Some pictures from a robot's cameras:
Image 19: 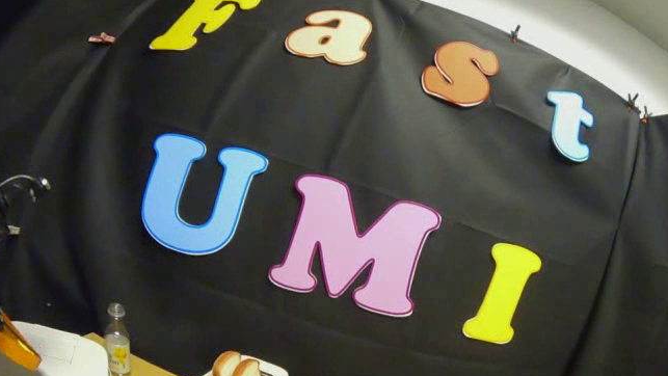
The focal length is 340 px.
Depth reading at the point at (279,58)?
The image puts the point at (279,58) at a depth of 86.9 cm.
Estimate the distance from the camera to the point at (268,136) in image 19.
Along the camera's viewing axis, the point at (268,136) in image 19 is 82.6 cm out.
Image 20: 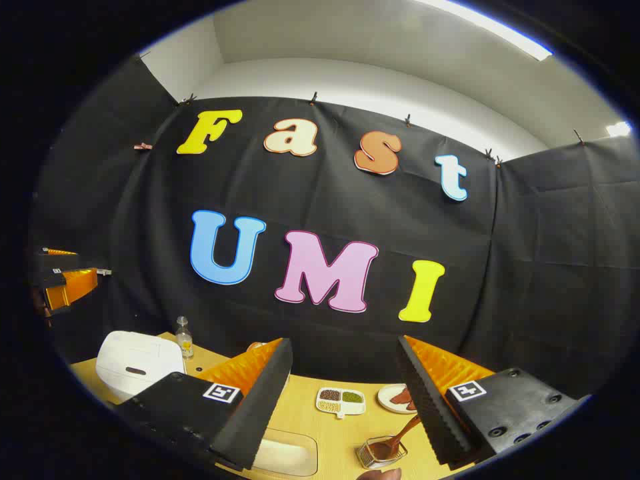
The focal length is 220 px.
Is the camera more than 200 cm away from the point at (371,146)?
no
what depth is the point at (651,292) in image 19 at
By my estimate, the point at (651,292) in image 19 is 57.7 cm from the camera.
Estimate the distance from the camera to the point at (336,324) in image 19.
By my estimate, the point at (336,324) in image 19 is 74.2 cm from the camera.
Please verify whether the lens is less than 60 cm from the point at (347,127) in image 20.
no
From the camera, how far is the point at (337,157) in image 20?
The scene depth at the point at (337,157) in image 20 is 85.3 cm.
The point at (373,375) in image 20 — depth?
The distance from the camera to the point at (373,375) in image 20 is 76.3 cm.
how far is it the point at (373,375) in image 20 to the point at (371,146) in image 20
The point at (373,375) in image 20 and the point at (371,146) in image 20 are 117.6 cm apart.
